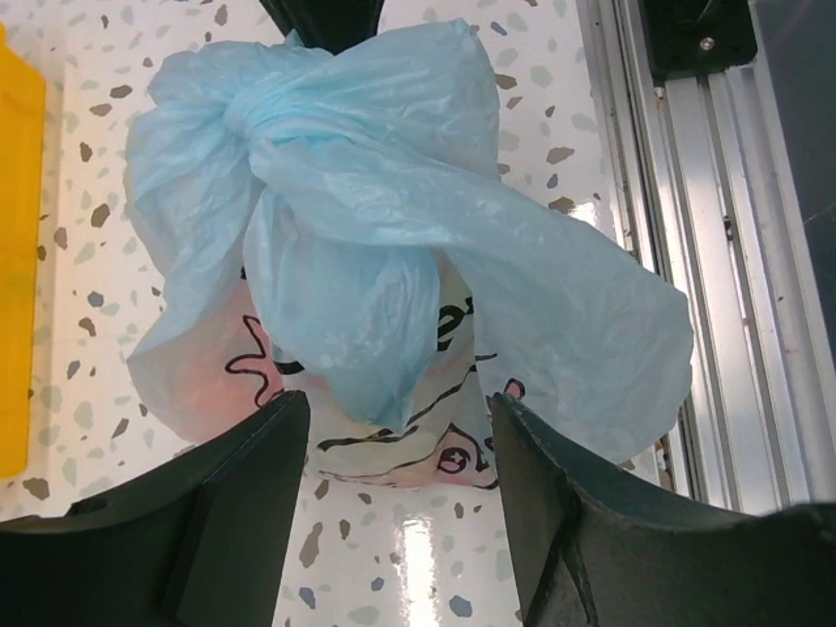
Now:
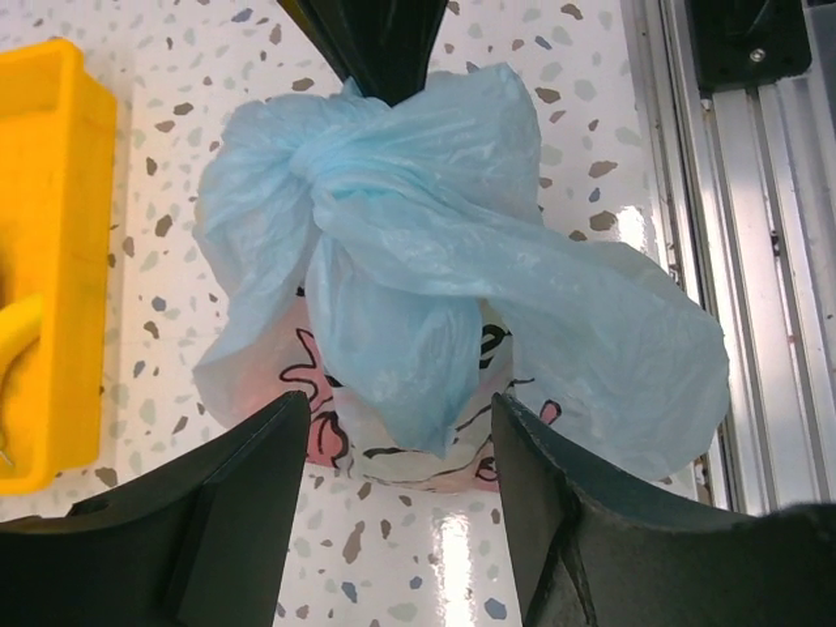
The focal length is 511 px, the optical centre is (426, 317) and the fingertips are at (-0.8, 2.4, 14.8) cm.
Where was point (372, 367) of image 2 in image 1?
[319, 331]
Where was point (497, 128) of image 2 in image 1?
[453, 81]
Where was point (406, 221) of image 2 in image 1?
[354, 165]
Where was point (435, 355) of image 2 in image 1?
[389, 314]
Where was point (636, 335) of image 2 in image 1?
[604, 295]
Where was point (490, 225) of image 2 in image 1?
[448, 172]
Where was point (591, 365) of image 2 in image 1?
[558, 327]
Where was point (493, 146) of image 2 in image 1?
[448, 100]
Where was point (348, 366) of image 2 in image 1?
[291, 334]
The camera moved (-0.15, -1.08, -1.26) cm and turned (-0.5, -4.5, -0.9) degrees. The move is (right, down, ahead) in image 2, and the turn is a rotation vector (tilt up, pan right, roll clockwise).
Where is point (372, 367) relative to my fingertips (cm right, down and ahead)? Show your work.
In image 1: (319, 331)
Lens distortion: small
With the camera's turn undone = (319, 331) rotated by (0.5, 4.5, 0.9) degrees = (360, 325)
Shift in y = 325 - 367 = -42 px
Pixels from centre = 325 - 317 = 8 px
Depth = (focal length × move down - pixels from centre × move ahead) / shift = (511 × (-1.08) - 8 × (-1.26)) / (-42) = (-551.88 - (-10.08)) / (-42) = -541.8 / (-42) = 12.9 cm
Right of the camera = (x - centre x) × depth / focal length = (372 - 426) × 12.9 / 511 = -1.4 cm
Down from the camera = (y - centre y) × depth / focal length = (367 - 317) × 12.9 / 511 = 1.3 cm
From the fingertips = (right, down, depth) - fingertips = (-1.4, 1.3, 12.9) - (-0.8, 2.4, 14.8) = (-0.6, -1.1, -1.9) cm
Would the fingertips close on that exact spot? no
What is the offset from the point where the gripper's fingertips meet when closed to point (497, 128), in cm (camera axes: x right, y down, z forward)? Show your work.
In image 1: (453, 81)
Lens distortion: small
With the camera's turn undone = (453, 81) rotated by (0.5, 4.5, 0.9) degrees = (497, 75)
Shift in y = 75 - 128 = -53 px
Pixels from centre = 75 - 317 = -242 px
Depth = (focal length × move down - pixels from centre × move ahead) / shift = (511 × (-1.08) - (-242) × (-1.26)) / (-53) = (-551.88 - 304.92) / (-53) = -856.8 / (-53) = 16.2 cm
Right of the camera = (x - centre x) × depth / focal length = (497 - 426) × 16.2 / 511 = 2.3 cm
Down from the camera = (y - centre y) × depth / focal length = (128 - 317) × 16.2 / 511 = -6.0 cm
From the fingertips = (right, down, depth) - fingertips = (2.3, -6.0, 16.2) - (-0.8, 2.4, 14.8) = (3.1, -8.4, 1.4) cm
Would the fingertips close on that exact spot? no
